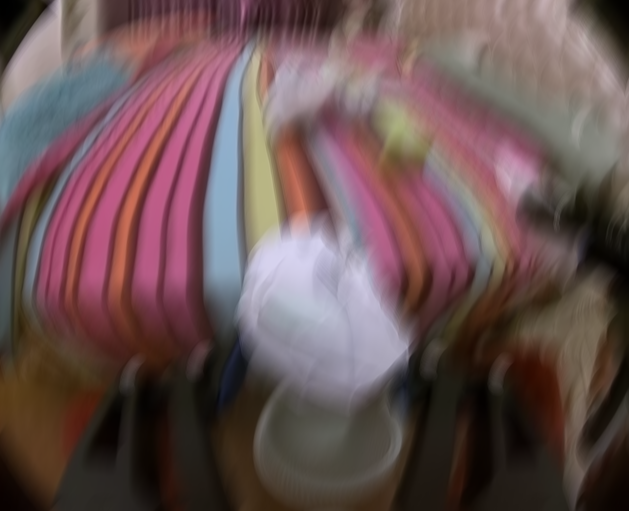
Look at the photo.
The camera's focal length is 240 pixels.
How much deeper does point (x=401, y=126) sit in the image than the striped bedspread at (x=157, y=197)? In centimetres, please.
4.5 cm.
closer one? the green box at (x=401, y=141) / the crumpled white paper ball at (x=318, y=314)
The crumpled white paper ball.
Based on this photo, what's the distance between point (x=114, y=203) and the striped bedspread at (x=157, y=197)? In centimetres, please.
5.7 cm.
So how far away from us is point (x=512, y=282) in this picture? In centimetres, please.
27.3 cm.
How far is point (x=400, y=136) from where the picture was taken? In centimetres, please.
22.7 cm.
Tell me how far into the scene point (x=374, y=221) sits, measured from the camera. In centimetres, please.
21.7 cm.
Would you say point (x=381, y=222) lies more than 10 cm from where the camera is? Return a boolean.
True
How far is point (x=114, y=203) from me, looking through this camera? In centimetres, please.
18.5 cm.
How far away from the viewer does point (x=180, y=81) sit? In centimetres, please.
39.2 cm.
